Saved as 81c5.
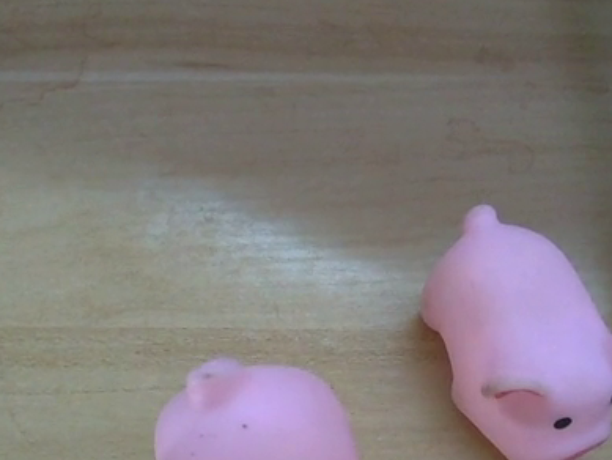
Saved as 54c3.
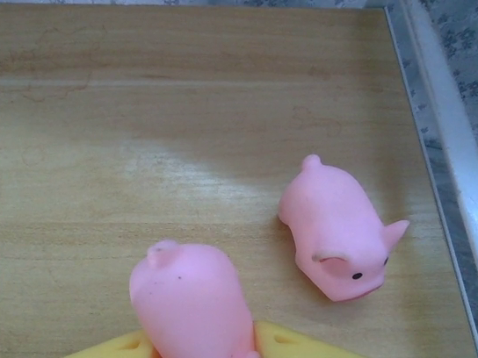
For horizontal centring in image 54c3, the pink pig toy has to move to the left.
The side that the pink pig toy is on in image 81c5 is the right.
